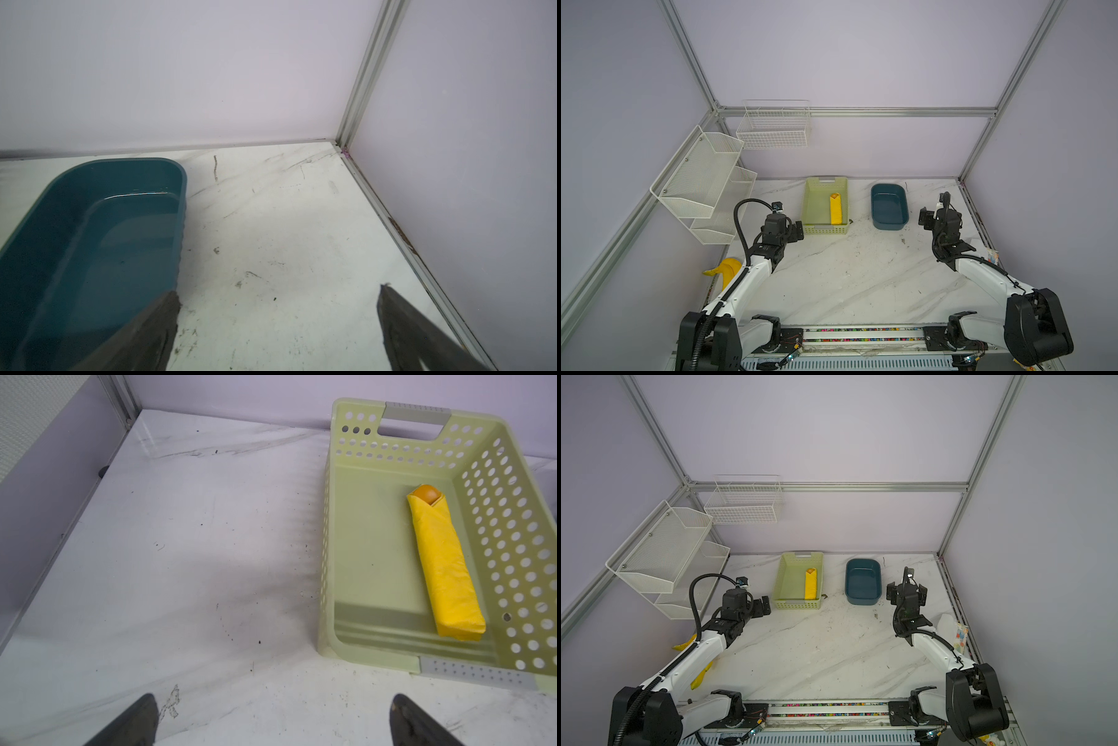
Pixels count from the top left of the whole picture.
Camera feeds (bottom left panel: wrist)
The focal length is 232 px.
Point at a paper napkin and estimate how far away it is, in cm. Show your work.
Position in the image: (446, 567)
Endpoints: (422, 484), (465, 641)
Apparent size = sqrt((465 - 422)**2 + (641 - 484)**2) = 163 px
True size ~ 18.5 cm
Depth = focal length * true size / apparent size = 232 * 18.5 / 163 = 26.3 cm
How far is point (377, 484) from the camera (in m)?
0.335
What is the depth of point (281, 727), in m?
0.213
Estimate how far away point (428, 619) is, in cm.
25.7
